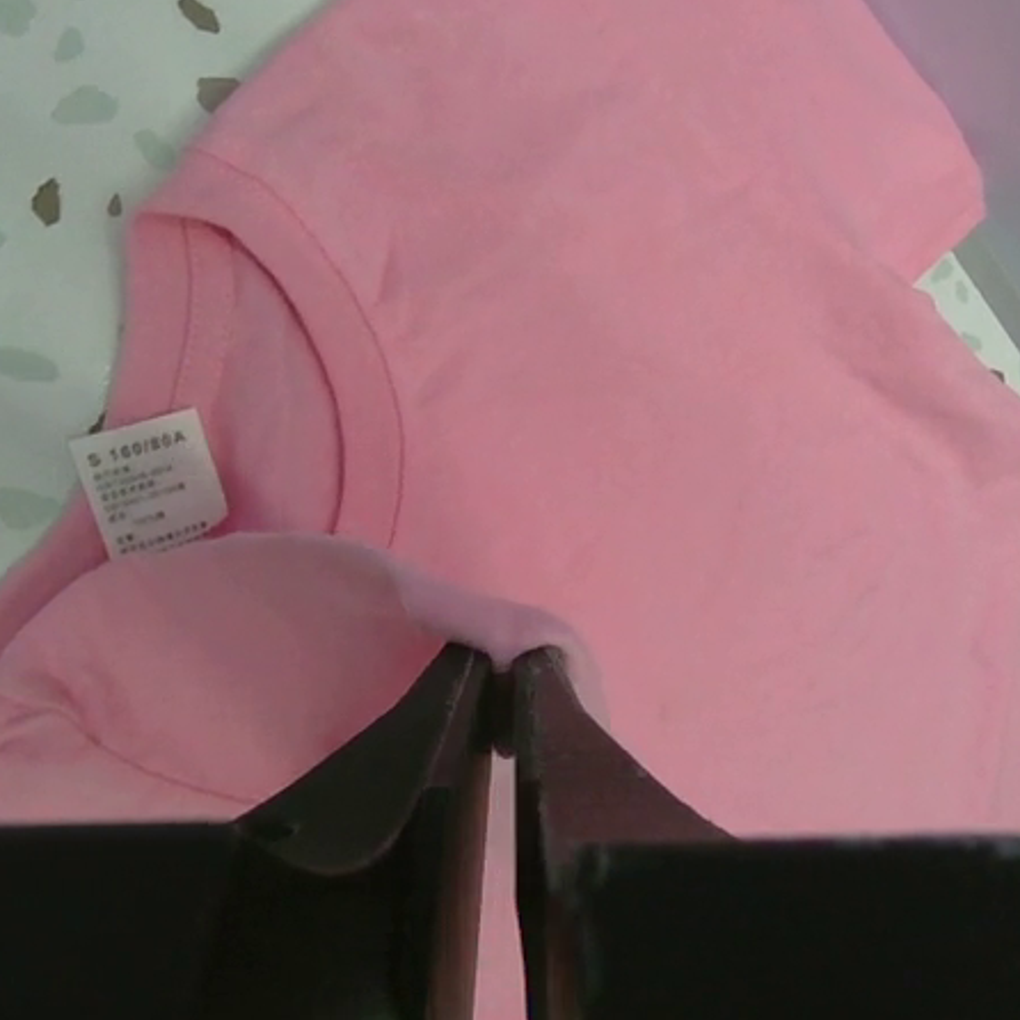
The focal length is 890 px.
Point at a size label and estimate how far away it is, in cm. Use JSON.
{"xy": [149, 472], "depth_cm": 22.6}
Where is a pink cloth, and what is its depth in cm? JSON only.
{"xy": [524, 298], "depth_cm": 27.5}
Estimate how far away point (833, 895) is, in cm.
3.2
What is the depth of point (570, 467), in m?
0.294
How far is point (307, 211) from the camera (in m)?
0.235
